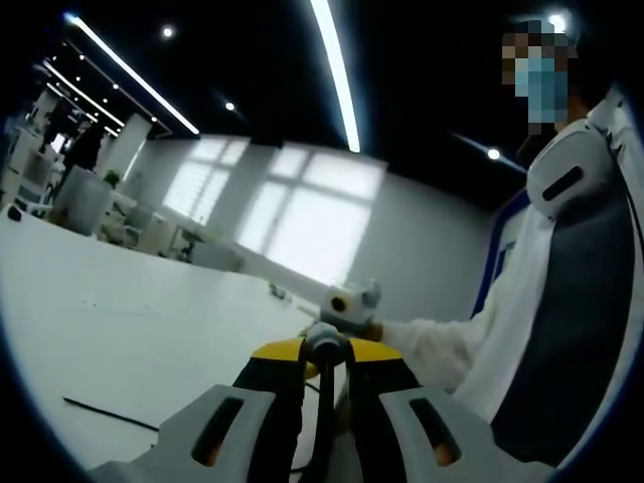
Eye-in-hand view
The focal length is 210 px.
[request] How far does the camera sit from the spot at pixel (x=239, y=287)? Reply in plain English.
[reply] The photo places the spot at pixel (x=239, y=287) at a depth of 4.4 feet.
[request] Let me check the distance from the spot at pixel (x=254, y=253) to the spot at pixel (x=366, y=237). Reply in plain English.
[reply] Measured point to point, the spot at pixel (x=254, y=253) and the spot at pixel (x=366, y=237) are 4.7 feet apart.
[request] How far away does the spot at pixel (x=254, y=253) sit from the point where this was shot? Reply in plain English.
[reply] The depth of the spot at pixel (x=254, y=253) is 8.7 feet.
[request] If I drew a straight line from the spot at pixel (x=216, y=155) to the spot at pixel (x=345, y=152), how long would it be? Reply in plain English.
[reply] Between the spot at pixel (x=216, y=155) and the spot at pixel (x=345, y=152), the distance is 7.4 feet.
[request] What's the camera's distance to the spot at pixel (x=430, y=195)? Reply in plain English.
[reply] Seen from the camera, the spot at pixel (x=430, y=195) lies at a depth of 7.7 feet.
